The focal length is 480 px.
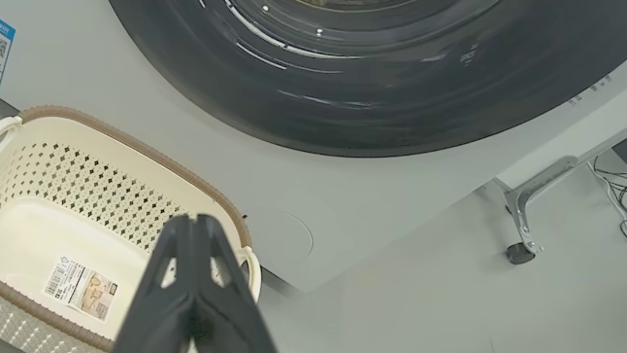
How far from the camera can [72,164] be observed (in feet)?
1.679

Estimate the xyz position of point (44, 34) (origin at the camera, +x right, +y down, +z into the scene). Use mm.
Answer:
(-303, -163, 481)

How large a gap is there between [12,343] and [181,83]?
304 millimetres

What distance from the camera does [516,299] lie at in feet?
3.966

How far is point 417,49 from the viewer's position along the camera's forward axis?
46.8cm

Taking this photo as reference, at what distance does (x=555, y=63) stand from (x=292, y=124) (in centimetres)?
21.9

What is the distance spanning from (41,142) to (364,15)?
0.372 metres

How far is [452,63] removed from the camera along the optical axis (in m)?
0.453

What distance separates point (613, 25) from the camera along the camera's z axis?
40.7 centimetres

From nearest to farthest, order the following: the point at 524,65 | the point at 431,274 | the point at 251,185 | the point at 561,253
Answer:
the point at 524,65, the point at 251,185, the point at 431,274, the point at 561,253

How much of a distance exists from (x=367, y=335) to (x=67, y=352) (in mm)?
512

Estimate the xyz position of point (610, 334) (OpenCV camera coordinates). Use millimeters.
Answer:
(742, 402, 1428)

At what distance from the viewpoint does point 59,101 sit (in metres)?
0.540

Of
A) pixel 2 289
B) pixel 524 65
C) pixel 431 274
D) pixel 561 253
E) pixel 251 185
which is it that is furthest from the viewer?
pixel 561 253

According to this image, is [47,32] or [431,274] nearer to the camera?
[47,32]

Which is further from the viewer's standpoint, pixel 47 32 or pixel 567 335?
pixel 567 335

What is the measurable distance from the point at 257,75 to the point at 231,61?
0.094 ft

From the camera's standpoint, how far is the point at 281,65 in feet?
1.500

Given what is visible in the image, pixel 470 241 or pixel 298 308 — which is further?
pixel 470 241

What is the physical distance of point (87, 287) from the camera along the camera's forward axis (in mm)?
513

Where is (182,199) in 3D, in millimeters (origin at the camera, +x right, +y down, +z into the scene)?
(-154, 29, 550)

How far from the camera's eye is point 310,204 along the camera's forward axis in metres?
0.605

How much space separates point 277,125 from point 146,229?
231 millimetres
